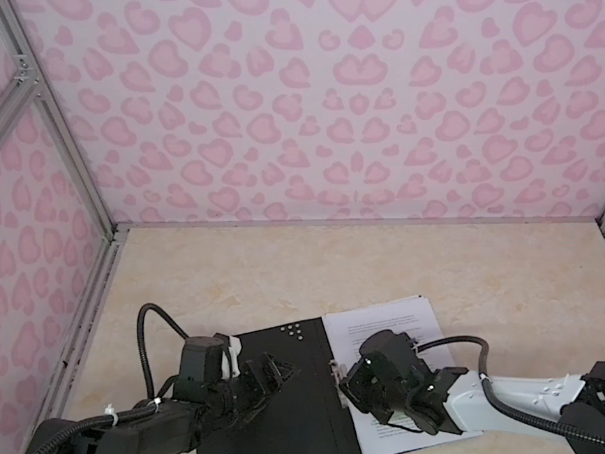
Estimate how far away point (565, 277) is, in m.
1.151
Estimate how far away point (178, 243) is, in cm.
121.1
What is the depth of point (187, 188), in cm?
119.0
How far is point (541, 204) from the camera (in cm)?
123.7
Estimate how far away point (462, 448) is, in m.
0.895
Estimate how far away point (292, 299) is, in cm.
109.5
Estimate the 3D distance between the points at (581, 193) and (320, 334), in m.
0.702
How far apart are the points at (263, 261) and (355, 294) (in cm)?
22.5
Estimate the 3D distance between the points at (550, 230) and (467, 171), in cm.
25.2
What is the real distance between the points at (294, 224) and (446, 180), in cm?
36.7
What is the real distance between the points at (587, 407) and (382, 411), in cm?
39.2
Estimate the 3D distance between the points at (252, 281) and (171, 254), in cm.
21.1
